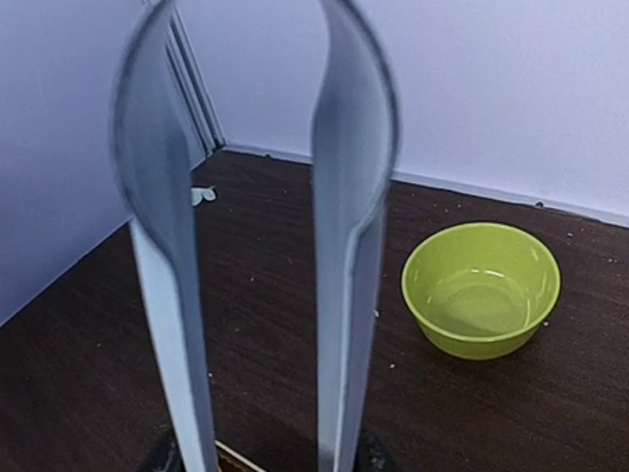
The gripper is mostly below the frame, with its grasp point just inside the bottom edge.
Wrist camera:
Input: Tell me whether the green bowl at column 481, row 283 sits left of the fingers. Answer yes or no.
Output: no
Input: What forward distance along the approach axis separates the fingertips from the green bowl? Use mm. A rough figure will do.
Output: 221
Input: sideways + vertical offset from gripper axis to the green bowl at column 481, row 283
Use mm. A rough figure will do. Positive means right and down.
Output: [167, 110]
